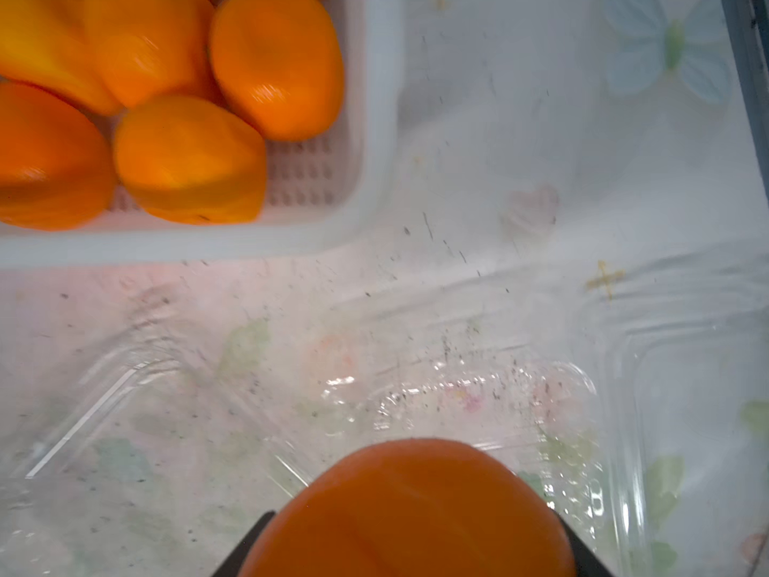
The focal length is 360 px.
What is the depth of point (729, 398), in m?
0.248
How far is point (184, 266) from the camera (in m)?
0.260
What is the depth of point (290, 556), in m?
0.062
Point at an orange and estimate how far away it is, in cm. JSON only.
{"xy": [356, 555], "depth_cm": 6.3}
